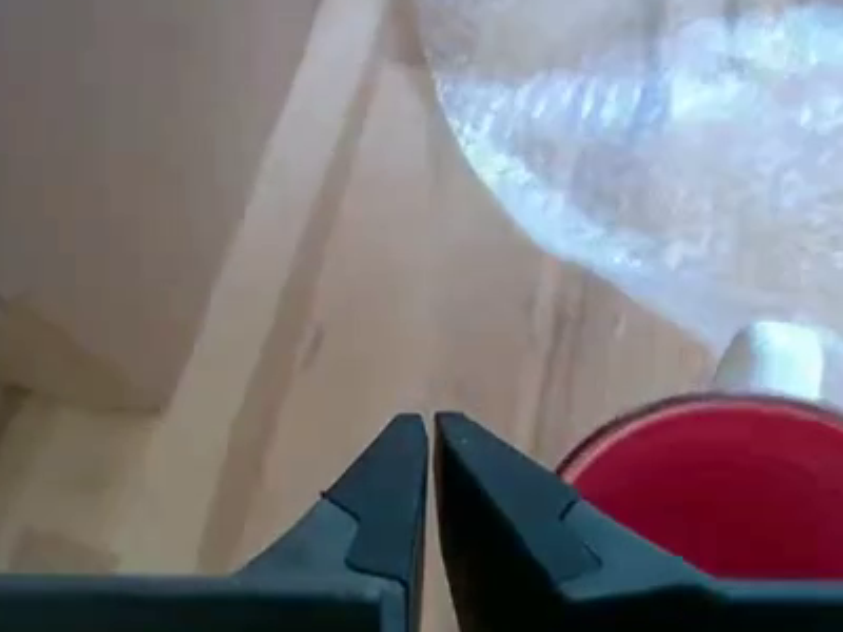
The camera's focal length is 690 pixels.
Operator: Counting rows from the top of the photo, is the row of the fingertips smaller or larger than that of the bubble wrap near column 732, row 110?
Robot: larger
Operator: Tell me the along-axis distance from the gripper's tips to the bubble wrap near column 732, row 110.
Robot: 20.1cm
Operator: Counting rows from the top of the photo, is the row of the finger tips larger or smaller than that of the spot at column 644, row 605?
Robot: smaller
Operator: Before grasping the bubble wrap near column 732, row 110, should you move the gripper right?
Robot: yep
